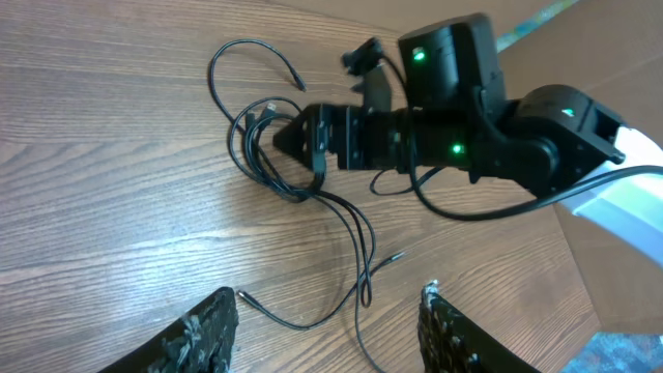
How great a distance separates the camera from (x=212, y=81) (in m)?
0.472

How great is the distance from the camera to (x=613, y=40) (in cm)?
78.1

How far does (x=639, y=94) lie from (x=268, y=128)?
2.746 feet

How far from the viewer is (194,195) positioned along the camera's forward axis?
1.355 feet

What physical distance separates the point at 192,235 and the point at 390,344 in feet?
1.063

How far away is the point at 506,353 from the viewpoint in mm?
61

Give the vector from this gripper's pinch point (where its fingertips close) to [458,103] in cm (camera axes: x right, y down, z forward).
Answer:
(10.5, -10.3, 18.2)

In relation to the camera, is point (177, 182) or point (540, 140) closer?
point (540, 140)

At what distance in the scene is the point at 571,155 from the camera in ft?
0.768

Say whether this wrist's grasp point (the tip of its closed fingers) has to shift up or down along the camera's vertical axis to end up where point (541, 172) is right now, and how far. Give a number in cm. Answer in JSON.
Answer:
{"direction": "up", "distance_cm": 4.4}

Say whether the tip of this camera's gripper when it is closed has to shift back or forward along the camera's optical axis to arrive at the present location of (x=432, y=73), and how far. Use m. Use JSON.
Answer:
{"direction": "forward", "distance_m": 0.178}

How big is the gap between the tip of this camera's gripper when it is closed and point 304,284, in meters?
0.375

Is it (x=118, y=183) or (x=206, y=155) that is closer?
(x=118, y=183)

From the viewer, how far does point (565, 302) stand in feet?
2.639

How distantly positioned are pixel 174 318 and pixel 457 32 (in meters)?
0.386

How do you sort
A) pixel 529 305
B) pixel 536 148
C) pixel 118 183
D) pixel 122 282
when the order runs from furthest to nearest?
pixel 529 305, pixel 118 183, pixel 122 282, pixel 536 148

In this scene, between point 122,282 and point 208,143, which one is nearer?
point 122,282

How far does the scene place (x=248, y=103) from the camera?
0.496 m

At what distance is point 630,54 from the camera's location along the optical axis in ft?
2.491

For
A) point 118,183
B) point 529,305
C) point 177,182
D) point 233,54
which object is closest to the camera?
point 118,183

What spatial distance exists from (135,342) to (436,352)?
35.8cm

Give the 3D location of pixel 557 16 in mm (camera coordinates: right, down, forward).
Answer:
(586, -445, 867)

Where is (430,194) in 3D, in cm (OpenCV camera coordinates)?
(19.0, 1.4, 65.7)

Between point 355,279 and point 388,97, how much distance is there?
0.896 feet

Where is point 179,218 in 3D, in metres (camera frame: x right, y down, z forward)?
(-0.180, 0.037, 0.396)

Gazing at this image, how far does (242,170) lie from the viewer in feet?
1.497

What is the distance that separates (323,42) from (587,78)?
0.681 m
